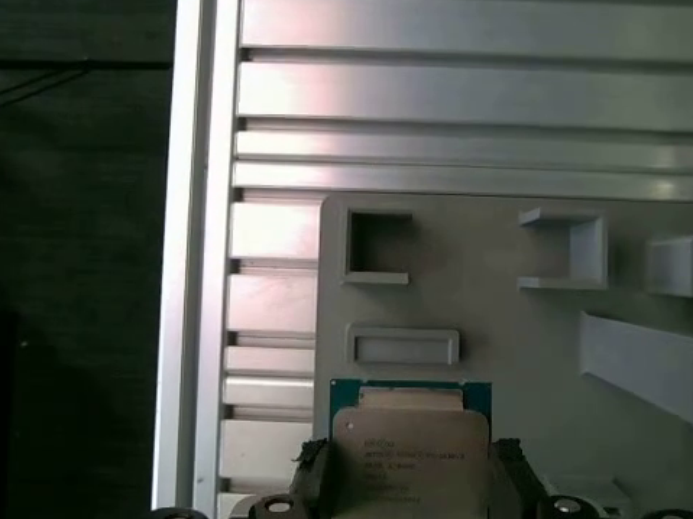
Camera distance of the grey holder at <494, 310> (mm)? Roughly is fine. Leave out the unit.
Answer: 305
Tell me the distance from the camera to point <572, 234>. Measure in mm. Roughly is fine. Leave out the unit.
Answer: 298
What's the camera's distance to the cpu at <413, 470> (mm)? Roughly is fine. Leave out the unit.
Answer: 154
Need depth of point <618, 249> from the camera. Measure in mm. Roughly is fine. Leave out the unit.
Answer: 302
Camera-wise, point <57, 292> or point <355, 414>, which is closer?
Answer: point <355, 414>
Find the difference in distance from the camera, point <494, 120> versus point <631, 379>. Measure in mm. Roughly is fine. Leave out the unit.
Answer: 69
How far does the camera sit from point <19, 437> (mm)? Roughly is fine. Leave out the unit.
Answer: 1191
What is the direct line distance between point <57, 292> and the grey holder at <494, 310> (mm)? Roughly is fine. Leave out the unit.
Answer: 1114
